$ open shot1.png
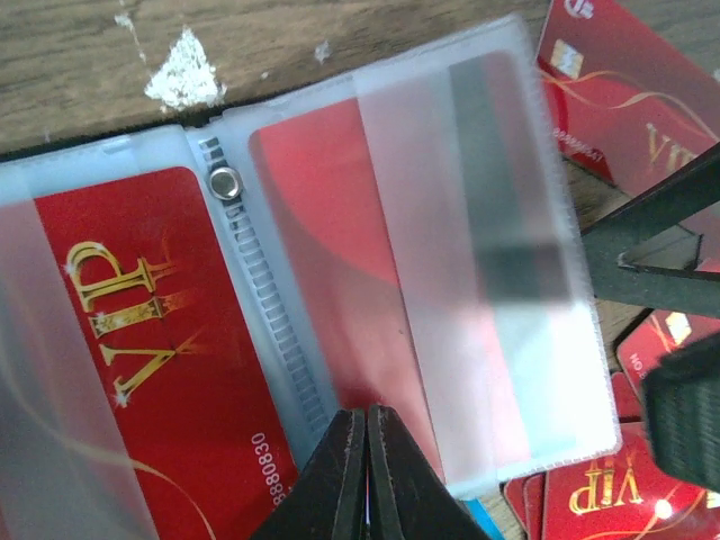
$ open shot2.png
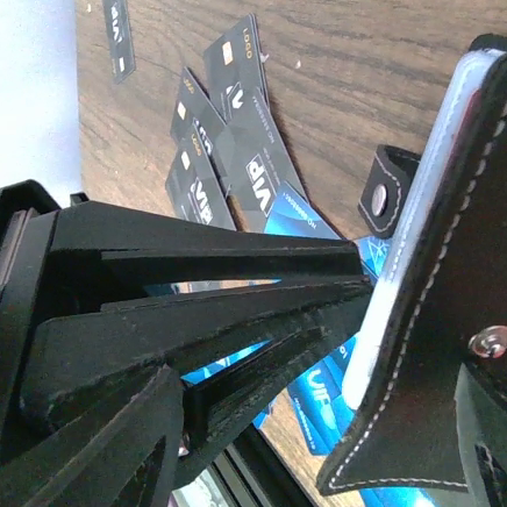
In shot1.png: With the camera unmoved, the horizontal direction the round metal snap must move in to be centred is right.
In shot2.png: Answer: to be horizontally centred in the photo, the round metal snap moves left.
